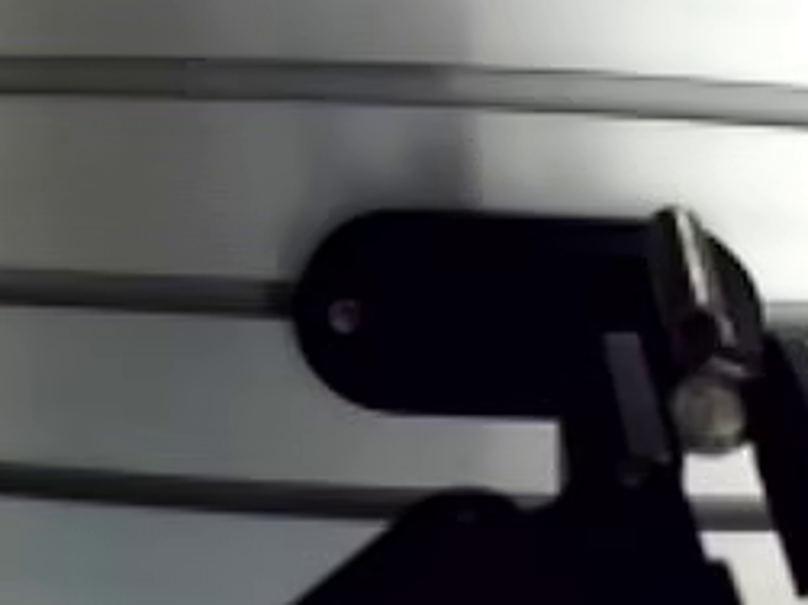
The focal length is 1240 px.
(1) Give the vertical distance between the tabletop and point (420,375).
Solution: 1.6 cm
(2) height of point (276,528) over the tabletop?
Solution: 0.0 cm
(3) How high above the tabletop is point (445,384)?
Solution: 1.7 cm
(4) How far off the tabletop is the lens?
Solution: 27.1 cm
